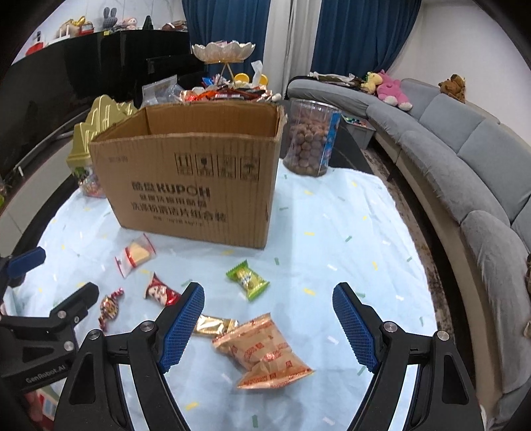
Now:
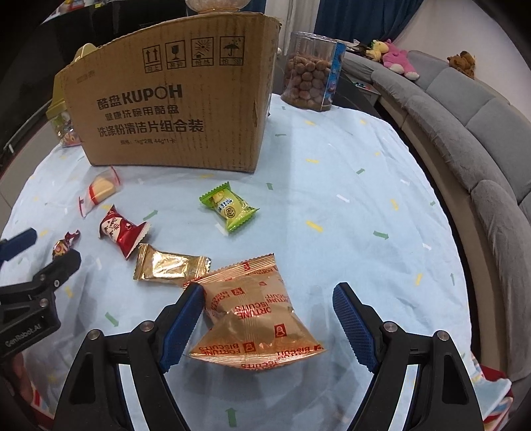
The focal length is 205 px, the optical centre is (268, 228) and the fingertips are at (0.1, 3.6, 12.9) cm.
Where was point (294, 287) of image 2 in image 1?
[294, 338]
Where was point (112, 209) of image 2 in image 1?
[154, 277]
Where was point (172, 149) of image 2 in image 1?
[200, 230]
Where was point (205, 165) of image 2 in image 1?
[226, 243]
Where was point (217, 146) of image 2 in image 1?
[236, 232]
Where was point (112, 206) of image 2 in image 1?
[153, 273]
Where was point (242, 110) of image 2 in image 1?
[257, 211]
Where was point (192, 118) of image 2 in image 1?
[218, 212]
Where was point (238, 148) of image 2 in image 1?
[252, 235]
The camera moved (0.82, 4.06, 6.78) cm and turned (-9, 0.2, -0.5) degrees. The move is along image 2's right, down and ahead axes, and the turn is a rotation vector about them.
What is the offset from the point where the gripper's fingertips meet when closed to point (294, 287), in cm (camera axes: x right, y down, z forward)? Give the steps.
Match in image 1: (294, 338)
Lens distortion: too large to triangulate
Depth by eye ≈ 13.9 cm
Right of the camera ≈ 1.8 cm
Down from the camera ≈ 4.2 cm
From the fingertips = (right, down, depth) - fingertips = (1.8, 4.2, 13.9) - (0.1, 3.6, 12.9) = (1.7, 0.6, 1.0) cm
Between the fingers? maybe
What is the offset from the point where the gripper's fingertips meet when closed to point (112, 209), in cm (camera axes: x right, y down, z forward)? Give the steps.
Match in image 1: (154, 277)
Lens distortion: too large to triangulate
Depth by eye ≈ 14.5 cm
Right of the camera ≈ -14.2 cm
Down from the camera ≈ -1.7 cm
From the fingertips = (right, down, depth) - fingertips = (-14.2, -1.7, 14.5) - (0.1, 3.6, 12.9) = (-14.3, -5.3, 1.6) cm
Between the fingers? no
